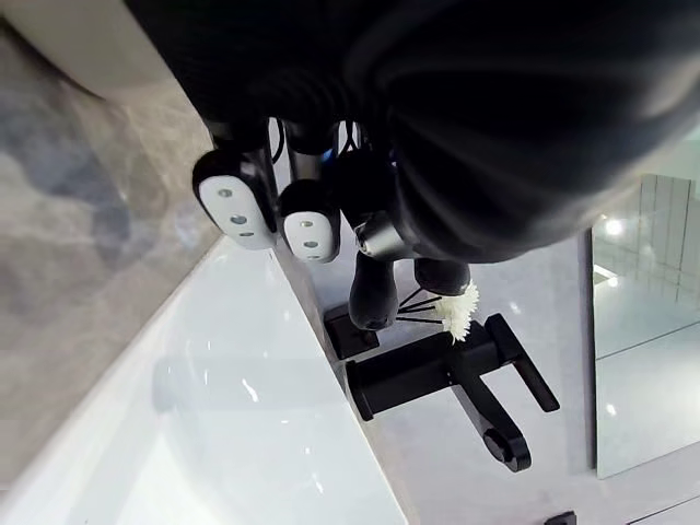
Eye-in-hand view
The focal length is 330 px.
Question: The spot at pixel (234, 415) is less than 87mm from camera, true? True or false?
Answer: False.

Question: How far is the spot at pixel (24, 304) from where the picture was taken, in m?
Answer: I'd estimate 0.099m.

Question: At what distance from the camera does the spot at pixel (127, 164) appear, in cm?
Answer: Approximately 13.7cm.

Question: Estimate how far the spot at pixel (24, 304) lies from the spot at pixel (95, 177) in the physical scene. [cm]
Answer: My estimate is 5.1cm.

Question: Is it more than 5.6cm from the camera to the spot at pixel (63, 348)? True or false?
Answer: True.

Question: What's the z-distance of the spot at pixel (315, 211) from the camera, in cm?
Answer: Estimated at 8.9cm.

